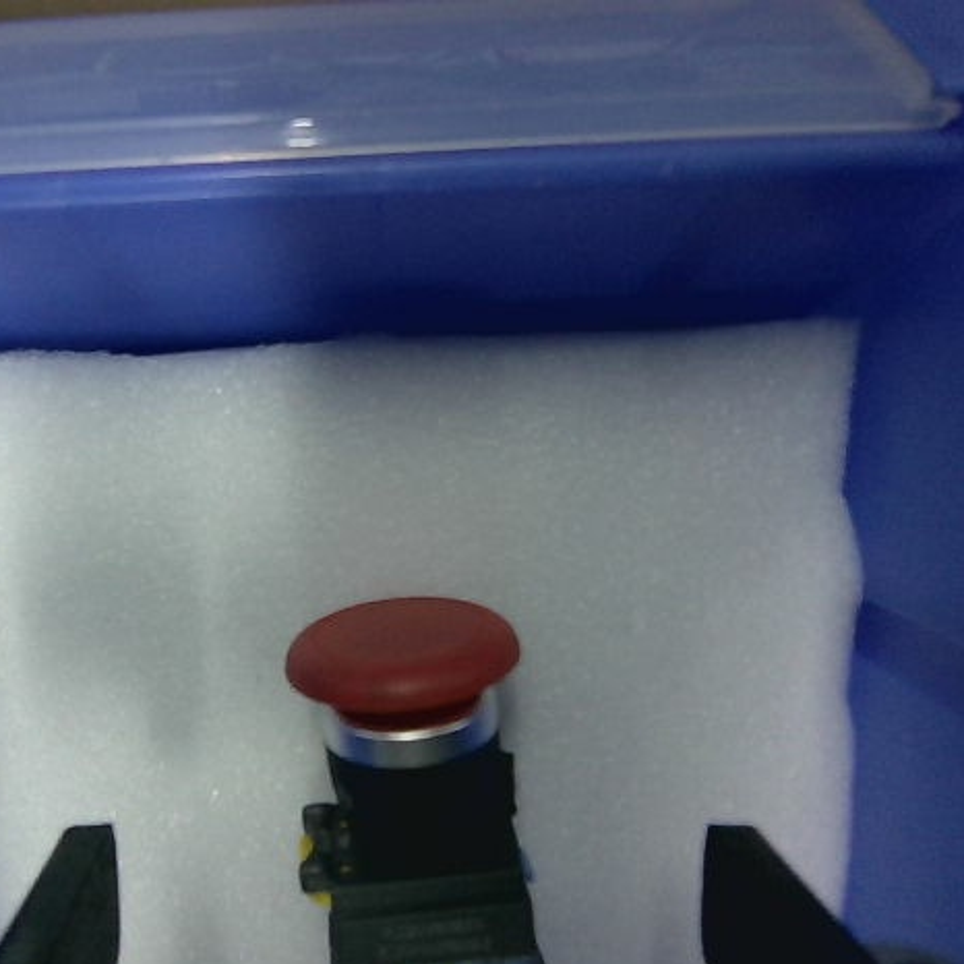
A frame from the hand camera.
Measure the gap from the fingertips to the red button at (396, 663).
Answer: Approximately 35mm
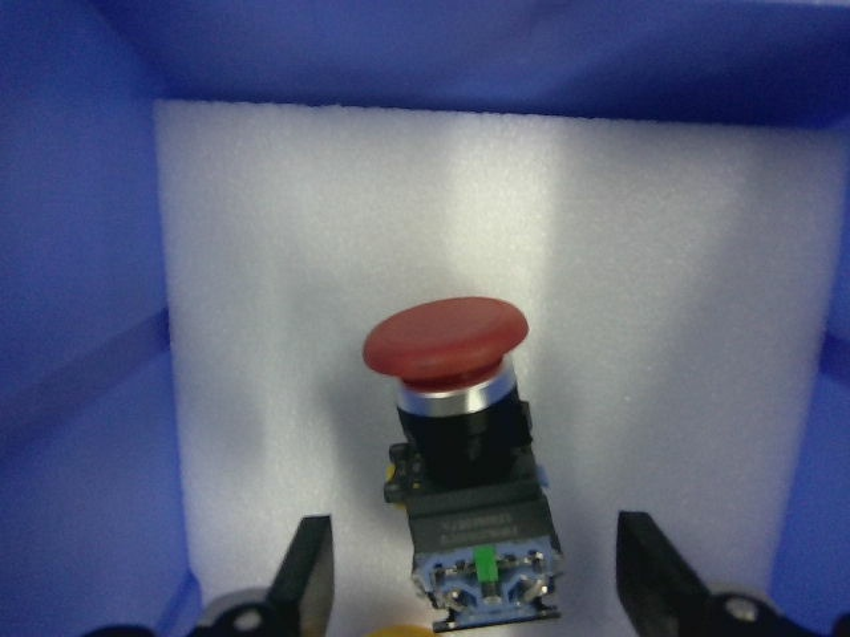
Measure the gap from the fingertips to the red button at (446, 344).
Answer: Approximately 57mm
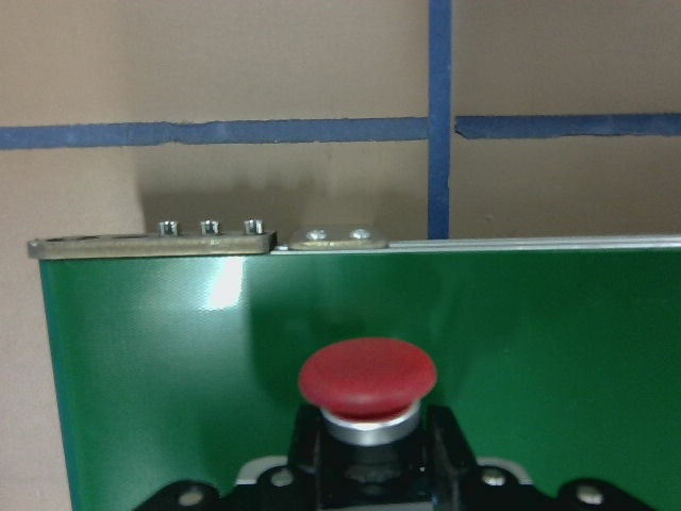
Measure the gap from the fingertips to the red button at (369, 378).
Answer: Approximately 28mm
